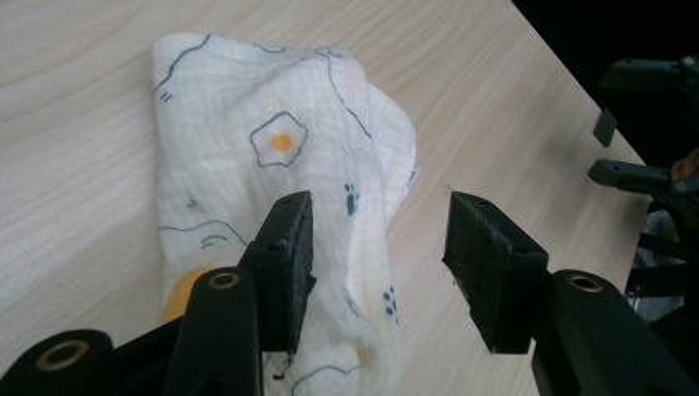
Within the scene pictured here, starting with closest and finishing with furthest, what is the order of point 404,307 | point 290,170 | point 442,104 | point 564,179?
point 290,170 → point 404,307 → point 442,104 → point 564,179

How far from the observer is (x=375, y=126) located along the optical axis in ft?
0.713

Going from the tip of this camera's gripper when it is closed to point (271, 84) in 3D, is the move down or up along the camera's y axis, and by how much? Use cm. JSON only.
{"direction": "up", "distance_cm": 6.0}

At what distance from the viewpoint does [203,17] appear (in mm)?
205

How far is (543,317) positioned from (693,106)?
28.5 cm

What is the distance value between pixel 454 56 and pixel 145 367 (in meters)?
0.300

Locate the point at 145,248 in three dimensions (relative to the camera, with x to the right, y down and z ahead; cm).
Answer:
(-9.1, 2.3, 16.0)

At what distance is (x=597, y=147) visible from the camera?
34.8 centimetres

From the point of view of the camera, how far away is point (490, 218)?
84mm

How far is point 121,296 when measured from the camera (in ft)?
0.494

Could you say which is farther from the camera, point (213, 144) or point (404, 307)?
point (404, 307)

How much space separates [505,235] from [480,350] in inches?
6.92

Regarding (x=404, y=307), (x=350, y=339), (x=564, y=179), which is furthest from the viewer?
(x=564, y=179)

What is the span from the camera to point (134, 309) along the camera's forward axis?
0.497 feet

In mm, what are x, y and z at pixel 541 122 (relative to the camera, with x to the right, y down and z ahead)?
(175, -67, 320)

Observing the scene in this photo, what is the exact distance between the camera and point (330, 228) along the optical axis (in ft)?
0.491

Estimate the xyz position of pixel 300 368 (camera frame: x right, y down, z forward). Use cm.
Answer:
(-1.7, 6.2, 12.9)

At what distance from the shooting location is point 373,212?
179 mm

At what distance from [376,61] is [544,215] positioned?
17.9 centimetres

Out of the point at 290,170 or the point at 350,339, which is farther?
the point at 290,170

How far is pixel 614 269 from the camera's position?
303 millimetres

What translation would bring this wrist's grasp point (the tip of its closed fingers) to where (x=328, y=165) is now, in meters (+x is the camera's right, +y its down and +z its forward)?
(-0.019, -0.021, 0.047)

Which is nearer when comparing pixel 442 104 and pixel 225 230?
pixel 225 230

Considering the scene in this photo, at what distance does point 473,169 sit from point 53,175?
9.76 inches

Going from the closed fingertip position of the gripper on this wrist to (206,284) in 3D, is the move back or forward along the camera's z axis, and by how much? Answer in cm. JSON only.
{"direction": "back", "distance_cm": 4.7}

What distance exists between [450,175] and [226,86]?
0.159 meters

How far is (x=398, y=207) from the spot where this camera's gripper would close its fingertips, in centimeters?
10.4
